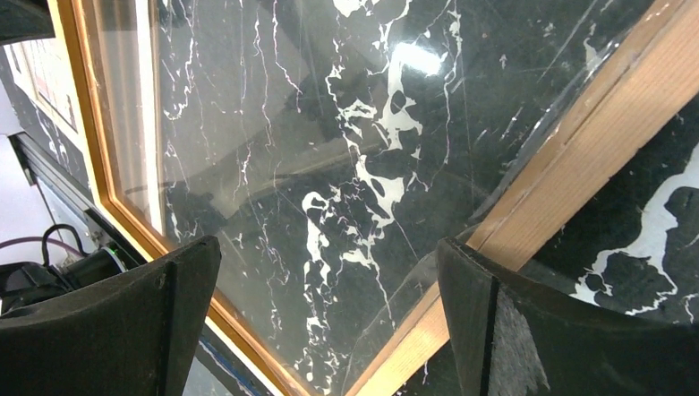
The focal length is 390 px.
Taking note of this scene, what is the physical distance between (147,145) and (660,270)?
13.03 inches

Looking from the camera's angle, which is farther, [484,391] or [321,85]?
[321,85]

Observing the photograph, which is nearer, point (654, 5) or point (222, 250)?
point (654, 5)

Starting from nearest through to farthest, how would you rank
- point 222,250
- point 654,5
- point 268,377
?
point 654,5 < point 222,250 < point 268,377

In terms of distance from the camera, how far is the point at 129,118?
0.31m

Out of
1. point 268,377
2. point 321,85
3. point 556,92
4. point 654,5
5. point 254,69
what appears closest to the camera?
point 654,5

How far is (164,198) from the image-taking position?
34.3 cm

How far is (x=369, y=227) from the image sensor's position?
0.20m

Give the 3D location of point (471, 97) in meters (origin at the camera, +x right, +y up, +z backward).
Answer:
(0.044, 0.036, -0.140)

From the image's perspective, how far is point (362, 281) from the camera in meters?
0.22

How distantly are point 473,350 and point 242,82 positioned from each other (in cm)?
17.6

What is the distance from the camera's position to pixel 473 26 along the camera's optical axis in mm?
129

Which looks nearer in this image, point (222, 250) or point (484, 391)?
point (484, 391)

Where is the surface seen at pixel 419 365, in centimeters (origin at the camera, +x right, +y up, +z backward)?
(3.5, -8.3, -19.2)

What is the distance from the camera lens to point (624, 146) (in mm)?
107

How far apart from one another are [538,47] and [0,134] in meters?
0.78

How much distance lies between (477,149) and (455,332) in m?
0.07

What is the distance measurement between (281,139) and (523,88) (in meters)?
0.13

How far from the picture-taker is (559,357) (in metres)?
0.07

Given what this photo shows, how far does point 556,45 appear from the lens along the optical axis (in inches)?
4.61

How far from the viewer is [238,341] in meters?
0.34

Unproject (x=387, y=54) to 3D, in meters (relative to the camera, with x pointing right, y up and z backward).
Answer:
(0.015, 0.056, -0.152)
